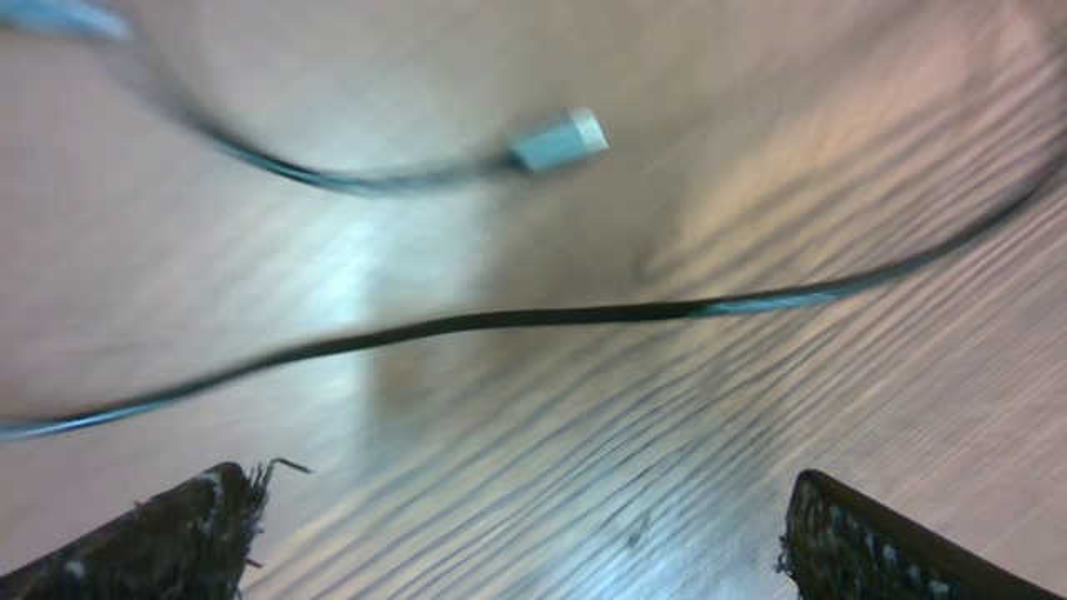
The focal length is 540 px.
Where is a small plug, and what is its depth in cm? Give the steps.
Location: (564, 142)
Edges: (519, 162), (598, 126)
Size in the image = √((598 − 519)² + (162 − 126)²) = 87 px
Physical size ≈ 3.1 cm
Depth = focal length × physical size / size in the image = 540 × 3.1 / 87 = 19.2 cm
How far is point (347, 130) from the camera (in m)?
0.18
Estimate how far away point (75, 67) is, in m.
0.17
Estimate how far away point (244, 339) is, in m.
0.19
